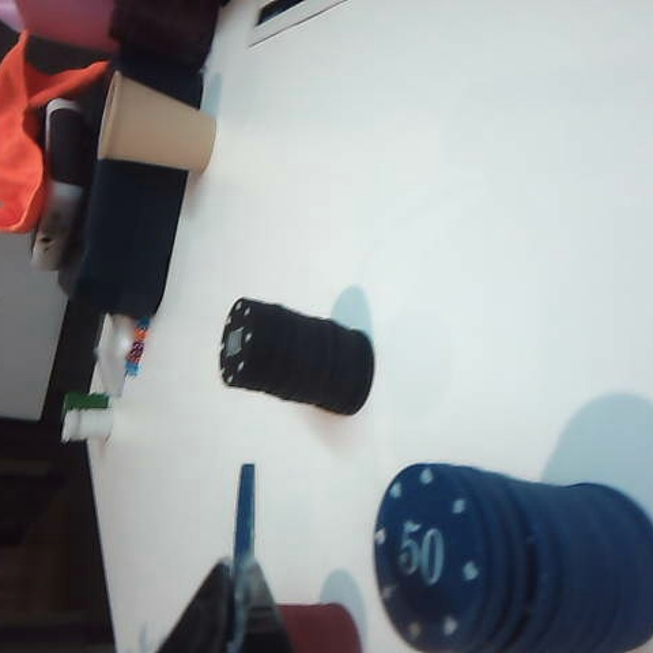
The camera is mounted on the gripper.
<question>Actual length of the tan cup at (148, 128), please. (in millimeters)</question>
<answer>About 98 millimeters</answer>
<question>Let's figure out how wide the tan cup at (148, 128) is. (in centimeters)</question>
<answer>About 6.0 centimeters</answer>
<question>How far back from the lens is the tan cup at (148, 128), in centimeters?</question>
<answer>About 54.1 centimeters</answer>
